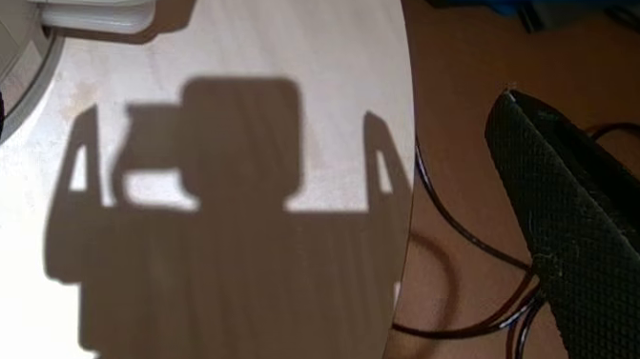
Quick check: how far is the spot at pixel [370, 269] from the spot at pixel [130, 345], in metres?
0.092 metres
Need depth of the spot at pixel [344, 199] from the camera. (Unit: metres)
0.241 metres
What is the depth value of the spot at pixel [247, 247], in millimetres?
229 millimetres
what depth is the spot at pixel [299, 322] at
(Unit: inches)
9.1 inches
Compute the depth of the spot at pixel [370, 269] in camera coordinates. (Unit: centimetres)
24.0 centimetres
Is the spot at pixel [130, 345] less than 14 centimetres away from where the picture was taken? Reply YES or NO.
NO
